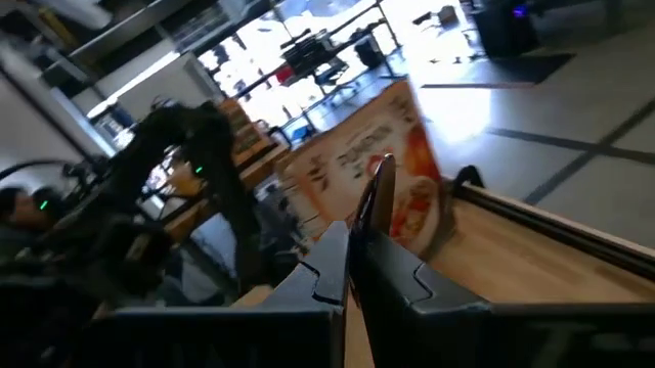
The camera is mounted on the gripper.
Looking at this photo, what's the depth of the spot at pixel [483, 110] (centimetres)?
281.9 cm
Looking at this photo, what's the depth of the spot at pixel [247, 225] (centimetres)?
55.7 cm
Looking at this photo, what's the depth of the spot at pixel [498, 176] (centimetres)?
200.4 cm
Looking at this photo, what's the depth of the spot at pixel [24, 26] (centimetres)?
319.2 cm
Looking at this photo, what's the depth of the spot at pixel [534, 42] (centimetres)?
336.4 cm
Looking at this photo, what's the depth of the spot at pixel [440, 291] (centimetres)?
6.4 cm
